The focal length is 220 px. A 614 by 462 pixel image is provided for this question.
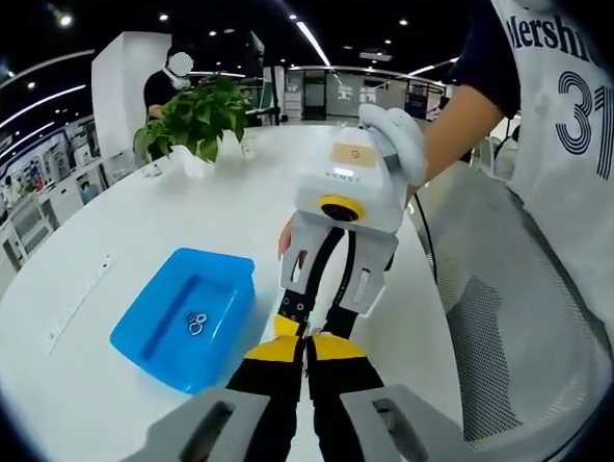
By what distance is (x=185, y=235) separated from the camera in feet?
1.251

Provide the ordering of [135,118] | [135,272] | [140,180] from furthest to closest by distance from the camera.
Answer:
[135,118]
[140,180]
[135,272]

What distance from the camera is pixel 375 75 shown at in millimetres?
4712

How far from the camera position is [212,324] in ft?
0.745

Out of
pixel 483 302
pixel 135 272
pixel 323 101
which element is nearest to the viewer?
pixel 483 302

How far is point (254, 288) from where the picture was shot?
0.872ft

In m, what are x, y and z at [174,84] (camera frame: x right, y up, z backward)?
(-0.903, 1.013, -1.049)

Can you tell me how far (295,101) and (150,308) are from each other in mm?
6531

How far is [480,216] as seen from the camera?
10.55 inches

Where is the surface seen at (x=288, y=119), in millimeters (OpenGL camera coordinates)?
(-527, 3230, -5744)

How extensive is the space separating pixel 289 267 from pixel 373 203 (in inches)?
3.61

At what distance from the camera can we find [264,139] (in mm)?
1150

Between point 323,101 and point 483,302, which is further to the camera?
point 323,101

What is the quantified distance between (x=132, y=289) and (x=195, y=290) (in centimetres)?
12.5

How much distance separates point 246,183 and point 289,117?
6.035 metres

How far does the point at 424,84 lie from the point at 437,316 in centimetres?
669.7

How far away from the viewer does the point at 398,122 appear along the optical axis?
11.1cm

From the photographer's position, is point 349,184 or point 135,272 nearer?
point 349,184

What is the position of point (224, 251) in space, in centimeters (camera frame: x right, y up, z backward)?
(-13.6, -3.3, -34.6)

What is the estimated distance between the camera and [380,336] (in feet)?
0.717

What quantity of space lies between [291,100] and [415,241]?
6.417m

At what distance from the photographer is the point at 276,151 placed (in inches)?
35.20

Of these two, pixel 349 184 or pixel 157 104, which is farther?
pixel 157 104
